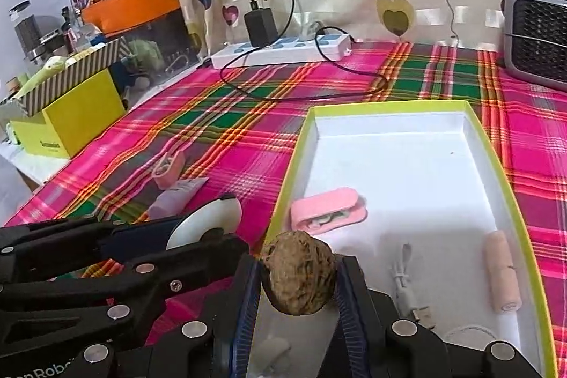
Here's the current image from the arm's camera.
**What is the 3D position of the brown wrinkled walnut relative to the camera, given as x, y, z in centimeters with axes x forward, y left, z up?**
(11.2, -0.3, -2.9)

